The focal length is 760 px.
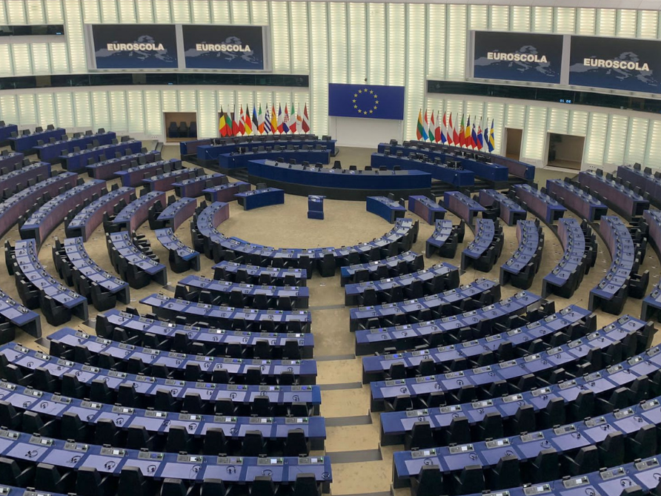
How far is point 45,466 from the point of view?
524 inches

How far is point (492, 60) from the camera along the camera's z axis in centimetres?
3803

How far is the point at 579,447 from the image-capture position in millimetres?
14395

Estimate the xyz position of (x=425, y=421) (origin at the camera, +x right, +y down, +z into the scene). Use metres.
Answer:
(1.90, 3.47, 15.27)

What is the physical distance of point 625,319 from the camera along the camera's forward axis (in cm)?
1967

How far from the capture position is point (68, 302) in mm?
21374

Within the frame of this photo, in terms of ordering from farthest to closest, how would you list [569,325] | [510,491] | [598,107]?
[598,107], [569,325], [510,491]

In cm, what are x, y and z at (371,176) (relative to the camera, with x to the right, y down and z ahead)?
(182, -316, 3389)

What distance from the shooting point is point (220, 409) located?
15893mm

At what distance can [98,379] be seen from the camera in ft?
54.0

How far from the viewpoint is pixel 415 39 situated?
40259 mm

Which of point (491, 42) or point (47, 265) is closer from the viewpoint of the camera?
point (47, 265)

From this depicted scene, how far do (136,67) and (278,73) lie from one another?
7674mm

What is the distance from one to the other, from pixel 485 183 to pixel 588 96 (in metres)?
6.37

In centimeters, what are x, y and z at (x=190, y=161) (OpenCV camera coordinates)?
(-727, -451, 3940)

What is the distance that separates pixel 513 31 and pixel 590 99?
4950 mm

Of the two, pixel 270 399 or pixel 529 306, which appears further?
pixel 529 306

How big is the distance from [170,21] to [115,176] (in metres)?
10.3

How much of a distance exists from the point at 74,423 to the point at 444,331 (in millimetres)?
9394

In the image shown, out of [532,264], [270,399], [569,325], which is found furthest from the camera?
[532,264]

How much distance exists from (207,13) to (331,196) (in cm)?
1388

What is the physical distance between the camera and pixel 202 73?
41.6m

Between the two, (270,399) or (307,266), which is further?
(307,266)
